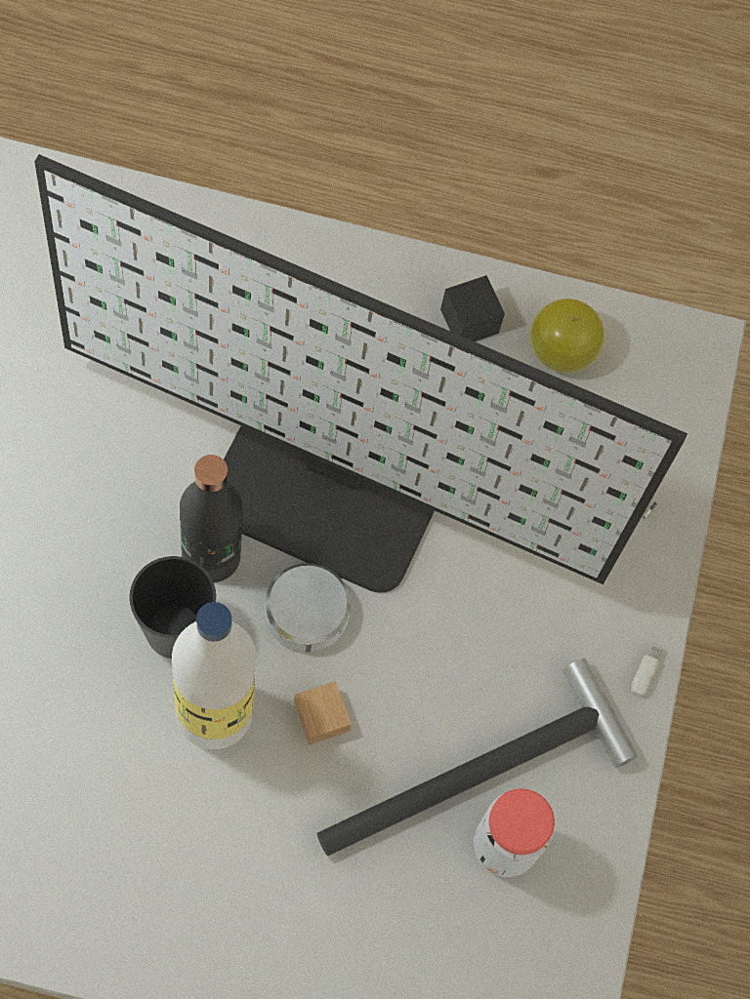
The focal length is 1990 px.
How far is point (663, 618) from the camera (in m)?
2.033
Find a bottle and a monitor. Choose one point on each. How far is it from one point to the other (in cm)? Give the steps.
Bottle: pixel (214, 679), depth ≈ 175.6 cm
Monitor: pixel (345, 397), depth ≈ 183.0 cm
Difference in the image plane ≈ 27.8 cm
Depth difference = 183.0 - 175.6 = 7.4 cm
Distance = √(difference in the image plane² + depth difference²) = √(27.8² + 7.4²) = 28.8 cm
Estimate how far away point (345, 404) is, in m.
1.843
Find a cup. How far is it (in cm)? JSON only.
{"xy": [169, 599], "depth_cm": 198.0}
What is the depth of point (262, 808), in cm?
193.1
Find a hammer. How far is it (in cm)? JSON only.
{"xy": [495, 762], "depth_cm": 193.8}
